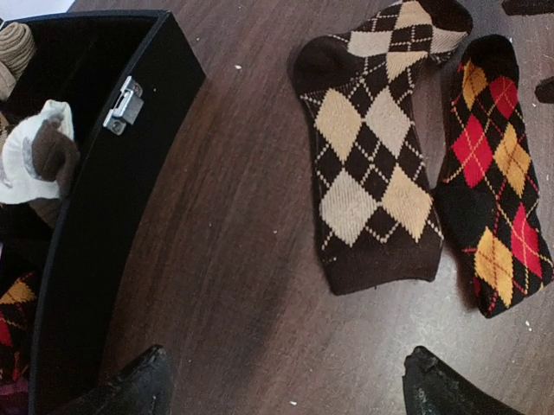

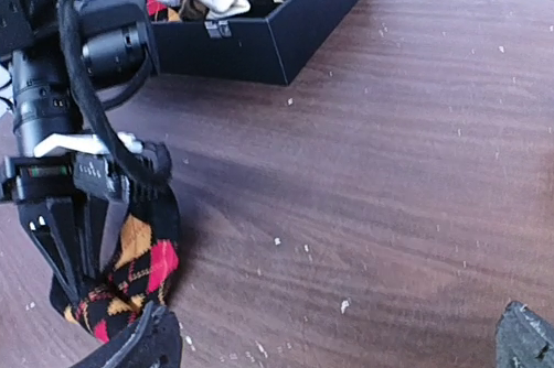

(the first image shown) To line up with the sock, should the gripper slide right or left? right
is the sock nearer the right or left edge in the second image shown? left
